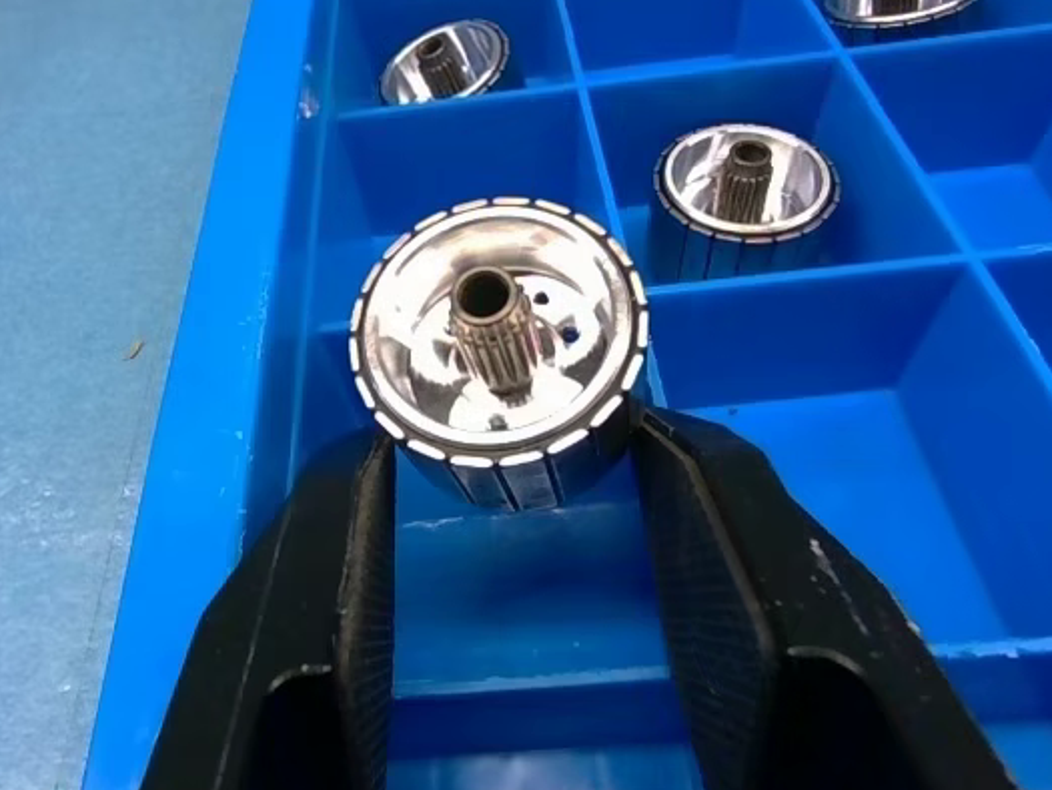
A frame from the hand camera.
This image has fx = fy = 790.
Estimate the roller at (x=499, y=349)'s real width, not how big it looks in the image. Roughly 39 mm
If I'm looking through this camera, how far away is the roller at (x=499, y=349)? Roughly 97 mm
